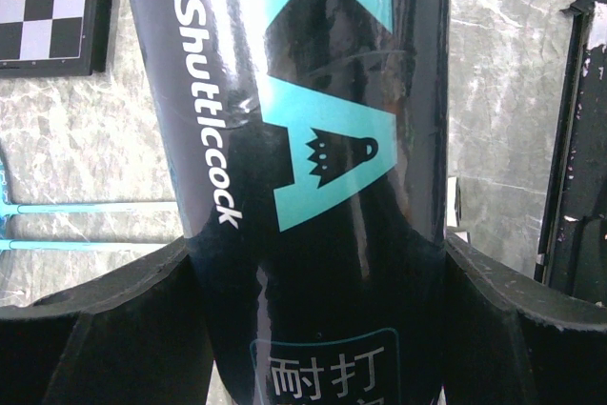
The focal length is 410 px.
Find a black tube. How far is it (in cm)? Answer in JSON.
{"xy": [293, 35], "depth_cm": 6.4}
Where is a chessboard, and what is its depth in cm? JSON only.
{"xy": [27, 11], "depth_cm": 37.0}
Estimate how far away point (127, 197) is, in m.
0.351
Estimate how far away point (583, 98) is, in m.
0.251
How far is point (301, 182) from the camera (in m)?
0.073
